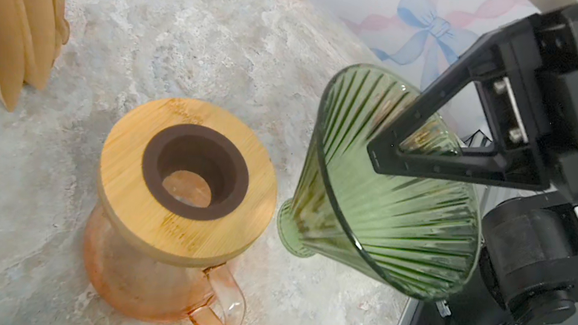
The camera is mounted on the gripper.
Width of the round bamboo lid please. Approximately 9.7 centimetres.
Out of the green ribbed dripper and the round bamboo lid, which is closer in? The green ribbed dripper, by the look of it.
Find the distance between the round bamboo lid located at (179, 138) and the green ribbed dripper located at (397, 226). Roughly 13.6 centimetres in a straight line.
